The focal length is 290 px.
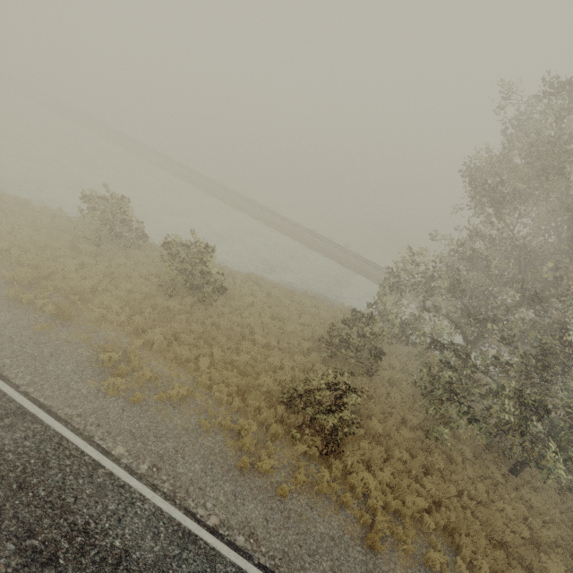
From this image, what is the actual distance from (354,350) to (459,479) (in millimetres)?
6012

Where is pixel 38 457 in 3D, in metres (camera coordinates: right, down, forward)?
(-5.63, 3.87, 6.50)

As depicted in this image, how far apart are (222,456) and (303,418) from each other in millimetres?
3134

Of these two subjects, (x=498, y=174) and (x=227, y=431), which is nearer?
(x=227, y=431)

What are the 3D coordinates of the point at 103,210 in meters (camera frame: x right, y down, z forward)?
(-9.11, -3.76, 14.26)

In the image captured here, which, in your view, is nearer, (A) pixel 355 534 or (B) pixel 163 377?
(A) pixel 355 534

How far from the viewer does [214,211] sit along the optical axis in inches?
1216

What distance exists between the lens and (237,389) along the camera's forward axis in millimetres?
10953

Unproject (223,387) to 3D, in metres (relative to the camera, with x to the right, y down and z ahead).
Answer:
(-2.25, 3.60, 10.23)

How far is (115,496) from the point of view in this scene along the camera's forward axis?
21.2 feet

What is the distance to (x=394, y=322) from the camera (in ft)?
48.7

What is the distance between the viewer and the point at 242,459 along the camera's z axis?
8336mm

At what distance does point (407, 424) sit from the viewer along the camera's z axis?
13.0 meters

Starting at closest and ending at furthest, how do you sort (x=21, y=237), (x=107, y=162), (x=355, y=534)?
(x=355, y=534) → (x=21, y=237) → (x=107, y=162)

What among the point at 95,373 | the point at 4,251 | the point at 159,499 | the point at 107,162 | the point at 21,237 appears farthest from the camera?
the point at 107,162

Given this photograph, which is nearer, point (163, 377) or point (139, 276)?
point (163, 377)

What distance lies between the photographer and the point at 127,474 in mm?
6945

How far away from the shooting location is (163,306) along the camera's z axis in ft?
42.9

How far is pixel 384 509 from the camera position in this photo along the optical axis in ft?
29.5

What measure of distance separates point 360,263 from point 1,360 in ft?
99.4

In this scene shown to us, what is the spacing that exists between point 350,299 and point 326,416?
51.6 ft
